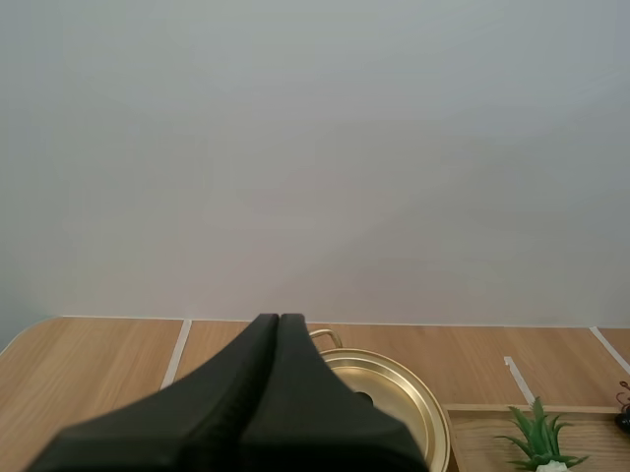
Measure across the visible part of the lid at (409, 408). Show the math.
Real span ≈ 13.7 cm
Opposite edges: (349, 348), (449, 448)
Apparent span = √((449 - 349)² + (448 - 348)²) = 141 px
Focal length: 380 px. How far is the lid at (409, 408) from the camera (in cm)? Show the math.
Distance from the camera = focal length × real span / apparent span = 380 × 13.7 / 141 = 36.9 cm
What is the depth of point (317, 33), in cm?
35.6
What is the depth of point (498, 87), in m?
0.389
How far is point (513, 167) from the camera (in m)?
0.440
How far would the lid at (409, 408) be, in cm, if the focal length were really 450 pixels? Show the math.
Distance from the camera = focal length × real span / apparent span = 450 × 13.7 / 141 = 43.7 cm
